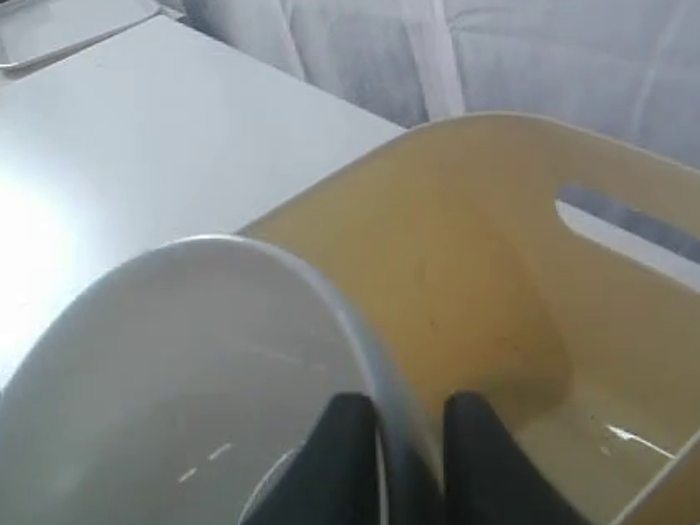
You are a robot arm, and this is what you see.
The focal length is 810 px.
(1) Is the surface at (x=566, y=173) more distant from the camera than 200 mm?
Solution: yes
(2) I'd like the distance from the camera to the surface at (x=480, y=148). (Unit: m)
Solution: roughly 0.330 m
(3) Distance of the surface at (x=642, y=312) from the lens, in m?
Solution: roughly 0.317 m
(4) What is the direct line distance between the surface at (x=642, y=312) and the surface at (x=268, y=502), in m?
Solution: roughly 0.262 m
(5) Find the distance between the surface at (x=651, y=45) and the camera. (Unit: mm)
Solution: roughly 453 mm
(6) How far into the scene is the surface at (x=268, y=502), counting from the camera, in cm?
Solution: roughly 8.7 cm
